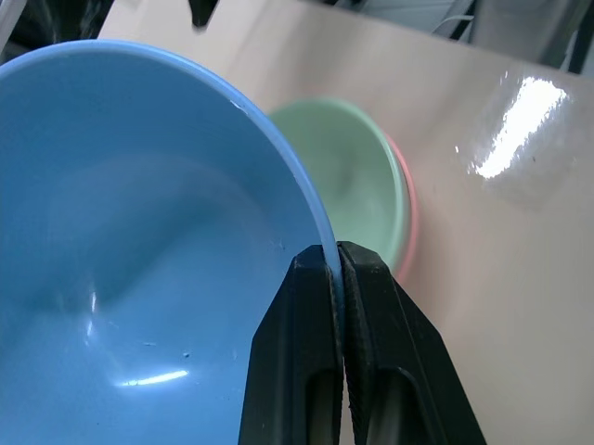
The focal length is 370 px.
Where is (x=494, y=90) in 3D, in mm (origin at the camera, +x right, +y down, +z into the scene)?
(121, -82, 222)

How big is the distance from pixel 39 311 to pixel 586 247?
0.825 ft

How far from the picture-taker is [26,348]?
0.14 meters

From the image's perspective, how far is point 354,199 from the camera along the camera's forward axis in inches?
9.70

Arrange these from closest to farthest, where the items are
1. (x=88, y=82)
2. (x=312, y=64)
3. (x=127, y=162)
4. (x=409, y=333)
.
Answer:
(x=409, y=333) < (x=88, y=82) < (x=127, y=162) < (x=312, y=64)

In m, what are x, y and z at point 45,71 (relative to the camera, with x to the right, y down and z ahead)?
(-0.063, -0.038, 0.091)

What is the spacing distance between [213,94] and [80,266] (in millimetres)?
98

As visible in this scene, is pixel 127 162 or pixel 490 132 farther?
pixel 490 132

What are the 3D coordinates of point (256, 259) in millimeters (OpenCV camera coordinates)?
(-13, 11, 119)

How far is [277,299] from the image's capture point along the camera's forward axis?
71 mm

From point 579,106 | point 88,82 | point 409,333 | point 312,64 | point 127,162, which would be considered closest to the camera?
point 409,333

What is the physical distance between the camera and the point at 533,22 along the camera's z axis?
0.31m

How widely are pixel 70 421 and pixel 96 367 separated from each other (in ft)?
0.07

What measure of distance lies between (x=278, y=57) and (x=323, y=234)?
294 millimetres

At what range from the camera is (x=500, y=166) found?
213mm

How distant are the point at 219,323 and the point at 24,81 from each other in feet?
0.30

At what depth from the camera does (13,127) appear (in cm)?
10.6

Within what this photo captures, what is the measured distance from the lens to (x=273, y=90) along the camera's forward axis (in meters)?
0.33

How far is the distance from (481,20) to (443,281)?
0.896 ft

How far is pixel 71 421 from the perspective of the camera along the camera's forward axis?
0.13 m

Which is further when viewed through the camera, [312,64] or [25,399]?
[312,64]

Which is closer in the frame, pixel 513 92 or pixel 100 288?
pixel 100 288

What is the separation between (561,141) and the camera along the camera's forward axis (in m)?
0.20
